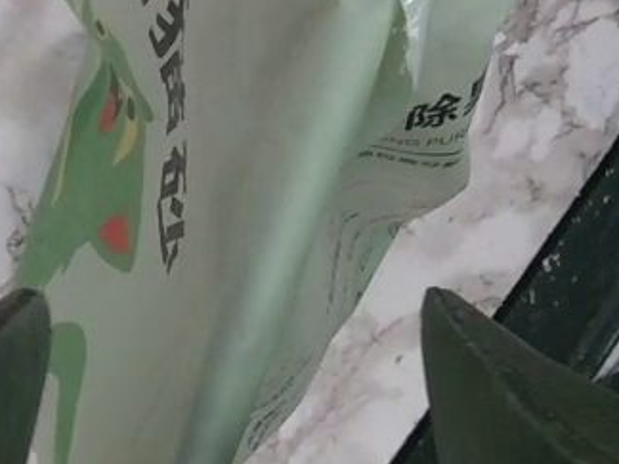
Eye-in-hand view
Q1. What's the camera's distance to the point at 12,409? Round it. Spell it out.
A1. Twelve centimetres.

Q2. What's the camera's distance to the point at 425,258? Round it. Spell it out.
A2. Forty centimetres.

Q3. What's the camera's distance to the point at 400,241? Round it. Spell it out.
A3. Thirty-nine centimetres.

Q4. What's the camera's distance to the point at 501,102? Round it. Spell it out.
A4. Forty centimetres.

Q5. What's the camera's distance to the point at 295,430? Round it. Spell it out.
A5. Thirty-nine centimetres.

Q6. What's the camera's distance to the point at 218,186? Round it. Spell it out.
A6. Thirteen centimetres.

